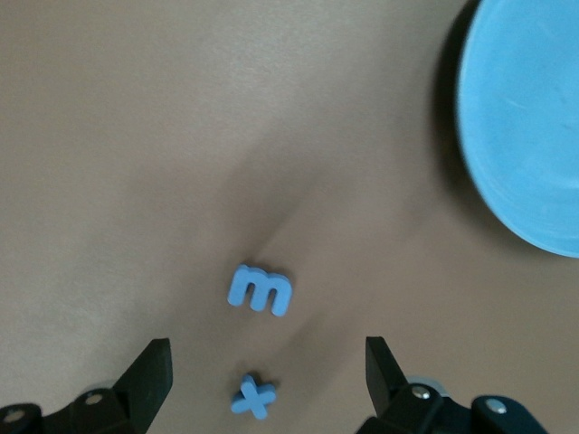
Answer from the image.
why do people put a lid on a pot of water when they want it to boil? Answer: the lid keeps the heat in so the water boils faster.
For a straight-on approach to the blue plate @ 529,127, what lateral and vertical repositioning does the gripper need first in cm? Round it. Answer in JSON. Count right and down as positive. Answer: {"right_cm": 16, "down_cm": -11}
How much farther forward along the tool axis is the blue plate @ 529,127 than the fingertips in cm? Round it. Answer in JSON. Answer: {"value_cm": 6}
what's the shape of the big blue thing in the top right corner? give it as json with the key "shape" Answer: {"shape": "round"}
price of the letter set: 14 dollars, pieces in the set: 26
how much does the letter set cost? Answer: 14 dollars
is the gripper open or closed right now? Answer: it's open
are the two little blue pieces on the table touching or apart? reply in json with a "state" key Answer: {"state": "apart"}
